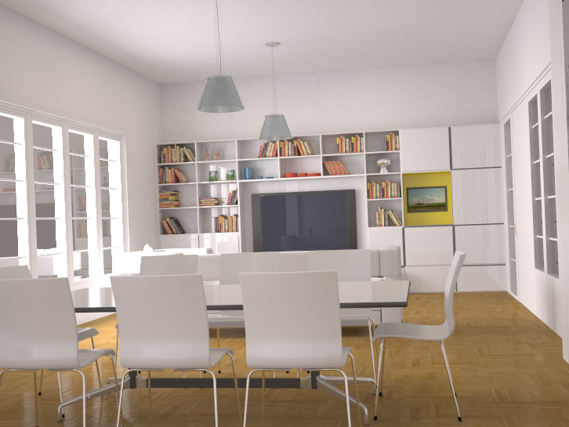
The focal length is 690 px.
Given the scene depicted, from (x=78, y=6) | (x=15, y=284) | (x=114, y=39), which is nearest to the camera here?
(x=15, y=284)

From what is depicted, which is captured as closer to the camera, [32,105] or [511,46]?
[32,105]

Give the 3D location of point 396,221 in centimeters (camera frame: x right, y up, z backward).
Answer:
(171, -12, -1050)

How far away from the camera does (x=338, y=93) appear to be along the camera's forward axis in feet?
36.1

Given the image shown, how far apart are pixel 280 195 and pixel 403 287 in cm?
676

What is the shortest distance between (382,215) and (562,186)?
5392mm

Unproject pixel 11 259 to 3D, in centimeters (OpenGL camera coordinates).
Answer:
(-283, -48, -726)

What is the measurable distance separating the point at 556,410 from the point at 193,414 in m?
2.16

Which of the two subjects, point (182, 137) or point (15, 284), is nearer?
point (15, 284)

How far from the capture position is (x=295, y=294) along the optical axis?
3.28 m

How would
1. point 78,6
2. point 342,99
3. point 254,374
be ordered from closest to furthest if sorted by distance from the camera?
point 254,374
point 78,6
point 342,99

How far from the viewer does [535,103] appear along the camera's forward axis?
743 centimetres

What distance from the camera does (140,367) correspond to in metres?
3.52

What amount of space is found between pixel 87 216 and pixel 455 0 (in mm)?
5171

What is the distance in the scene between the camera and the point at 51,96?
8.09 metres

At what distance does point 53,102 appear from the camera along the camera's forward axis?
814 centimetres

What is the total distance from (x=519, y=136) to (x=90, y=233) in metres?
5.52

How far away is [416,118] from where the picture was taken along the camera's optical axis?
35.4 ft

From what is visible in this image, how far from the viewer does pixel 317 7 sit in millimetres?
7654

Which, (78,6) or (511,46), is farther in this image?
(511,46)

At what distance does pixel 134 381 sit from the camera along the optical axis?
450 cm

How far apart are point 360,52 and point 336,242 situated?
2.94 metres

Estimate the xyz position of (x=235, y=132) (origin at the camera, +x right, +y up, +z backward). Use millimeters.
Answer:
(-795, 1314, -11334)
